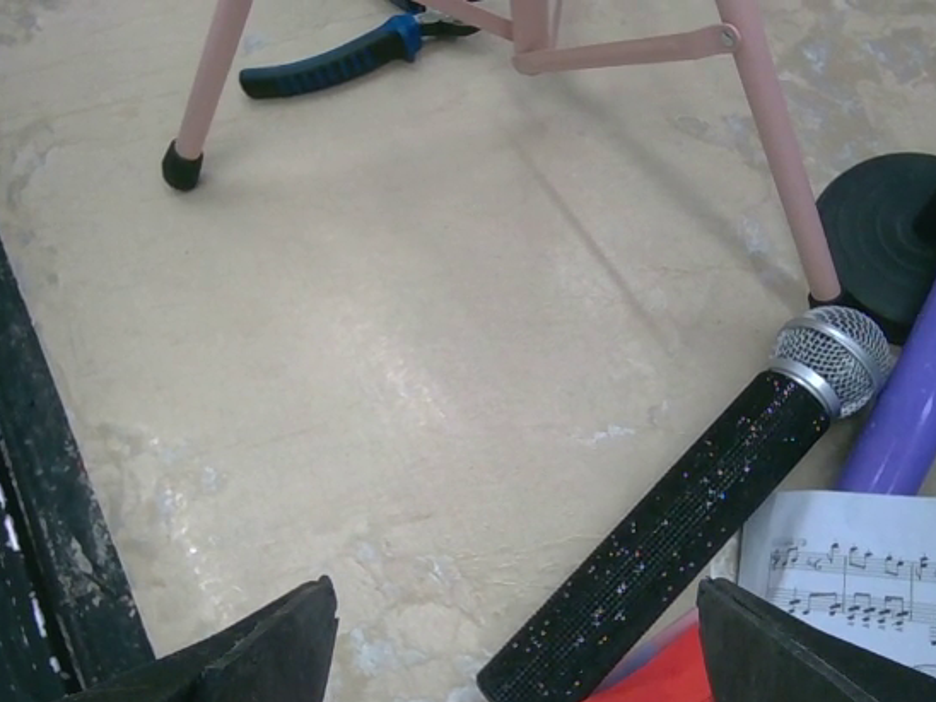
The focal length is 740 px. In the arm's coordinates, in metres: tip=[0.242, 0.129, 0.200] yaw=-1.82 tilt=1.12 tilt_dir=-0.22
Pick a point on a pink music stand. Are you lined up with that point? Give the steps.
Pink music stand: at (733, 38)
Where the gripper would land if lowered straight down: (539, 659)
Error right in the image ≈ 0.078 m
Error up in the image ≈ 0.212 m
Image right, in the arm's axes = (cos(yaw), sin(yaw)) = (cos(-1.82), sin(-1.82)) = (-0.247, -0.969)
Image up, in the arm's axes = (-sin(yaw), cos(yaw)) = (0.969, -0.247)
Move = error right × image right + error up × image up = 0.078 × (-0.247, -0.969) + 0.212 × (0.969, -0.247) = (0.186, -0.128) m
Goal = tip + move = (0.242, 0.129) + (0.186, -0.128) = (0.428, 0.001) m
Length of the move = √(0.186² + (-0.128)²) = 0.226 m
Lined up (within 0.02 m)? 0.226 ≥ 0.02, so no
